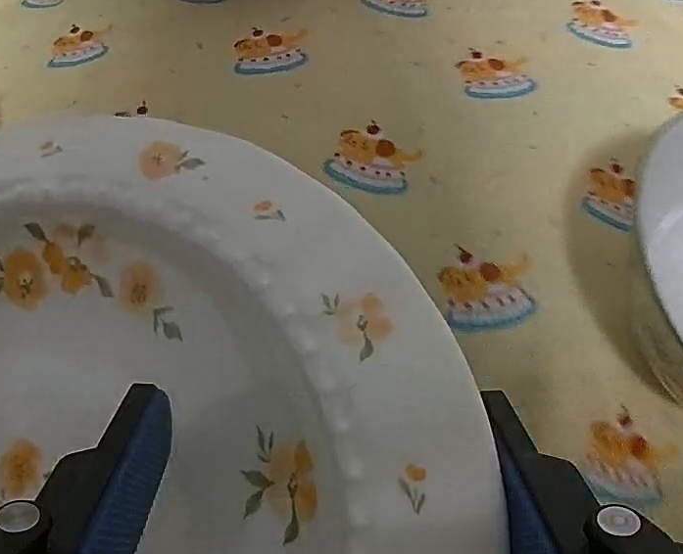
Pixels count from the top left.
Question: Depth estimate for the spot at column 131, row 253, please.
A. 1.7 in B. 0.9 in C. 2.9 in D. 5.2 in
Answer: D

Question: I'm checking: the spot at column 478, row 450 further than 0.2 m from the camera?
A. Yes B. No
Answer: B

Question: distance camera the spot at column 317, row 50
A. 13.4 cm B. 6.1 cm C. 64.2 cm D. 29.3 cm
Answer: D

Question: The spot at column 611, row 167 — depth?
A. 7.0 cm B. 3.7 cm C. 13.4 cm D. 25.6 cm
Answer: D

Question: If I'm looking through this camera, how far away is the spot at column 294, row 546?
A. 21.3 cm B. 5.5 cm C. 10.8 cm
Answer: C

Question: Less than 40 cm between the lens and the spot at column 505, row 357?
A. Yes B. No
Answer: A

